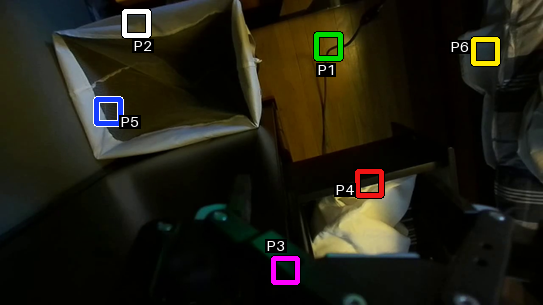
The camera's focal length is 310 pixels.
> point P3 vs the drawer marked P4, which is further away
the drawer marked P4
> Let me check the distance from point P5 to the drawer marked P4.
46.0 cm
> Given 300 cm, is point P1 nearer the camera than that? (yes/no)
yes
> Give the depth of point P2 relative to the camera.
45.2 cm
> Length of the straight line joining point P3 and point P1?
130.5 cm
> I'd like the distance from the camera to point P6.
83.4 cm
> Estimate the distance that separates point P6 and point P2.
86.0 cm
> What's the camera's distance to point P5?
54.9 cm
